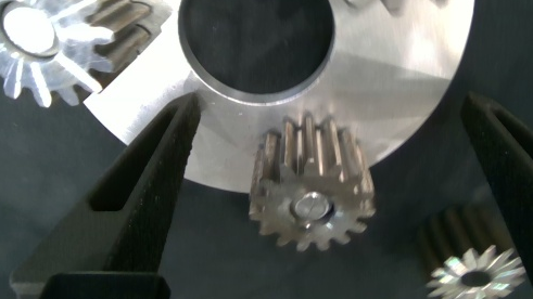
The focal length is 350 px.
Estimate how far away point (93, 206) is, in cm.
7.9
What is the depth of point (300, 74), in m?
0.121
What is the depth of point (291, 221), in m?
0.119
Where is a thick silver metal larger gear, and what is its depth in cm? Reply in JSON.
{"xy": [311, 195], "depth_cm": 11.2}
